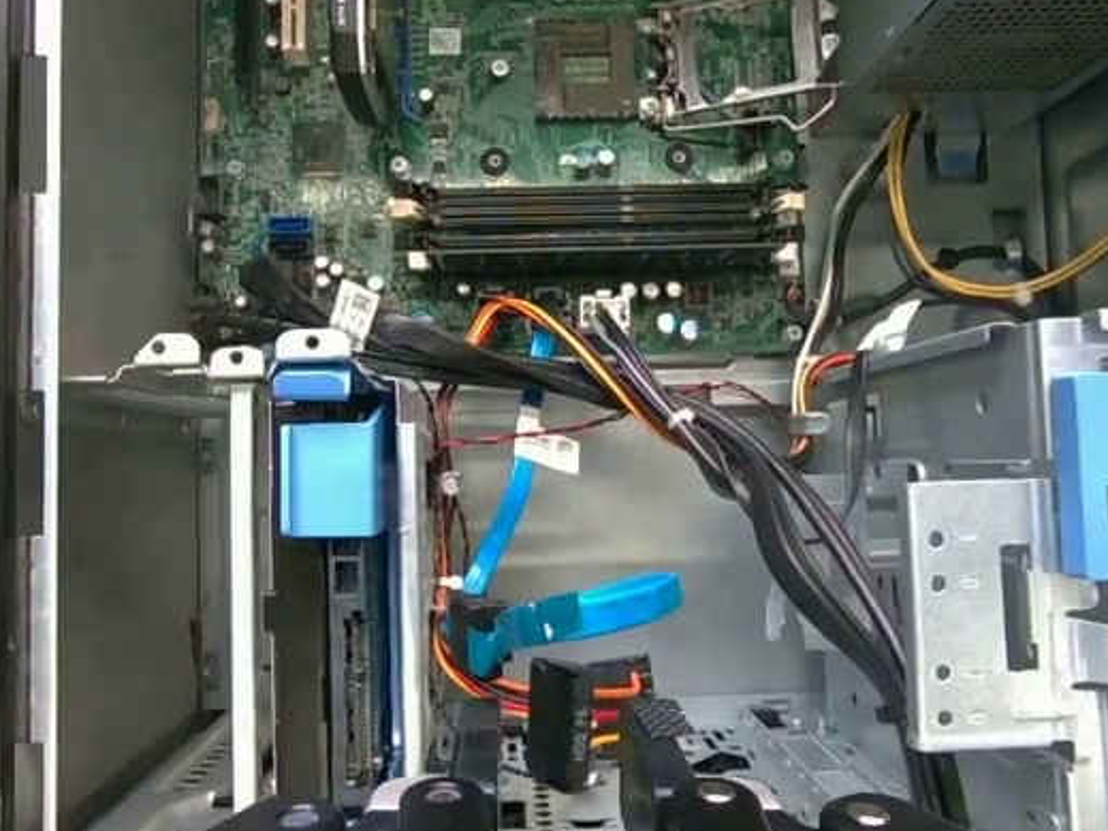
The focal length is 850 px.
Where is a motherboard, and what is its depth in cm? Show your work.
Position in the image: (541, 92)
Endpoints: (203, 115), (805, 123)
Size in the image = √((805 − 203)² + (123 − 115)²) = 602 px
Real size ≈ 24.0 cm
Distance = focal length × real size ÷ size in the image = 850 × 24.0 ÷ 602 = 33.9 cm
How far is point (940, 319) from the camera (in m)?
0.345
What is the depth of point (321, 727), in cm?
19.7
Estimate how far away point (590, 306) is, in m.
0.319
